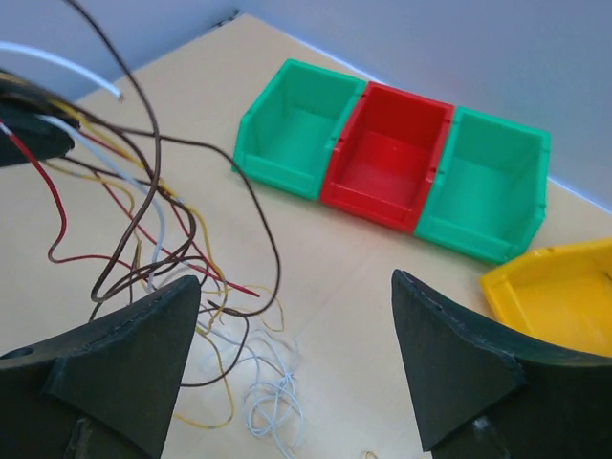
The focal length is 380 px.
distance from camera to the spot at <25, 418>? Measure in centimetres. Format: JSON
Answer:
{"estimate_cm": 5.8}
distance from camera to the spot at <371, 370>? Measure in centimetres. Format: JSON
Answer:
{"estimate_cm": 38.3}
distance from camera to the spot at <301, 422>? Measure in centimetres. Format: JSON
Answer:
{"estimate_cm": 35.4}
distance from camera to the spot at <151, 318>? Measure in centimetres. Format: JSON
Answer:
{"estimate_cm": 10.2}
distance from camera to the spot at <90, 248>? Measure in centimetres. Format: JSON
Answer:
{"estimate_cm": 43.7}
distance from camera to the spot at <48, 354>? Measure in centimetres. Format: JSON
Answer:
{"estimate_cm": 7.1}
